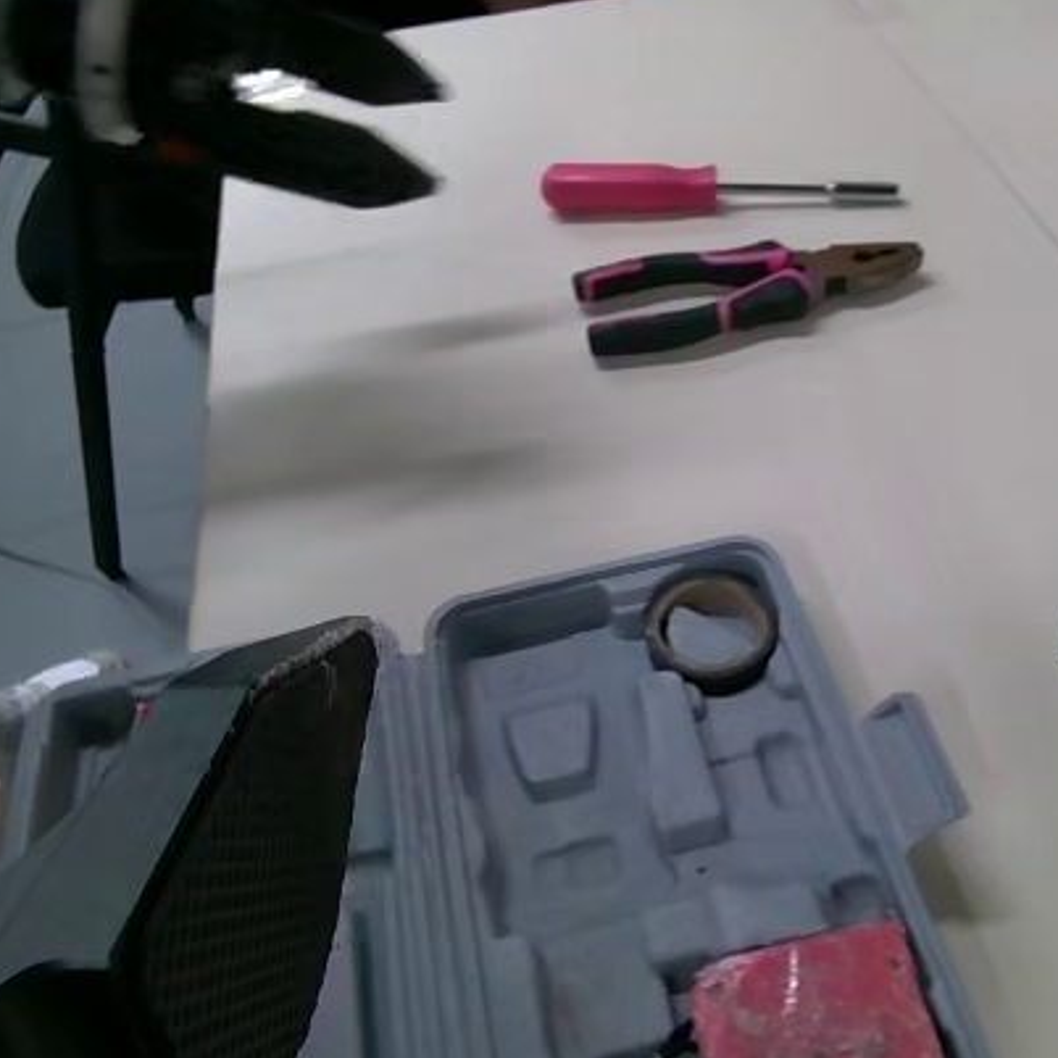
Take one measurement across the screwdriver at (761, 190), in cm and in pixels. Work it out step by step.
Actual size ≈ 17.4 cm
Opposite edges: (543, 190), (898, 190)
Size in pixels = 898 - 543 = 355 px
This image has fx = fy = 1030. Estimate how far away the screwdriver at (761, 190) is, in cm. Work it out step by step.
Distance from the camera = focal length × actual size / size in pixels = 1030 × 17.4 / 355 = 50.5 cm
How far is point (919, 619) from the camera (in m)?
0.35
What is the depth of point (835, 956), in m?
0.26
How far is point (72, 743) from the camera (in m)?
0.33
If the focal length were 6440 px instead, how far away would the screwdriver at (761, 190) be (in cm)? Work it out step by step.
Distance from the camera = focal length × actual size / size in pixels = 6440 × 17.4 / 355 = 315.7 cm
